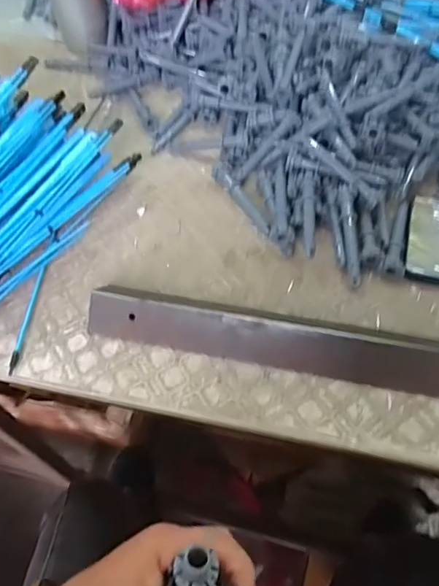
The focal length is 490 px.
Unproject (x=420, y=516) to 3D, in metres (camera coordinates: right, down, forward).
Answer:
(0.351, 0.387, 0.868)

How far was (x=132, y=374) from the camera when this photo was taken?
0.388 metres

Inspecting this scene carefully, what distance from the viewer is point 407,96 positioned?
0.469 m

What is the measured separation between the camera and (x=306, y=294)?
1.372ft

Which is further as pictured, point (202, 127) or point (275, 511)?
point (275, 511)

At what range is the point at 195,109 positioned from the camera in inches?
21.47

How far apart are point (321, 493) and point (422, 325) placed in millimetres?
679

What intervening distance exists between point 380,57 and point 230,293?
30.4 cm

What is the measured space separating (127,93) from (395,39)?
31.2cm

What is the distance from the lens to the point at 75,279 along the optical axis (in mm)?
444

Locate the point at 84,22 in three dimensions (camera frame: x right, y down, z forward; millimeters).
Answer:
(-173, -349, 613)

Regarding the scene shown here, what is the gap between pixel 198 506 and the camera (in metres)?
1.039

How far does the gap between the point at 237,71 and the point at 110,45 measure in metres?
0.212

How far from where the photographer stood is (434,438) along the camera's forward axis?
0.344 meters

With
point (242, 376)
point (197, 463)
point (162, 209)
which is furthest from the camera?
point (197, 463)

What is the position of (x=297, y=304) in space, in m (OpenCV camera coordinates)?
(0.066, 0.009, 0.415)

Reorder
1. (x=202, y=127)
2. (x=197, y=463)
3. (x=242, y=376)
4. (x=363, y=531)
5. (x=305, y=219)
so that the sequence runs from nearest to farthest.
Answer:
(x=242, y=376) → (x=305, y=219) → (x=202, y=127) → (x=363, y=531) → (x=197, y=463)

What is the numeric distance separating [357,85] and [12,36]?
511 mm

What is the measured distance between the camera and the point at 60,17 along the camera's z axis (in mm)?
603

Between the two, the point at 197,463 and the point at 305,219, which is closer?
the point at 305,219

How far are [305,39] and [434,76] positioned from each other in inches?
5.59

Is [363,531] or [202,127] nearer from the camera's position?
[202,127]

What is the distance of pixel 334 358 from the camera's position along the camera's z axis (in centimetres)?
37.2
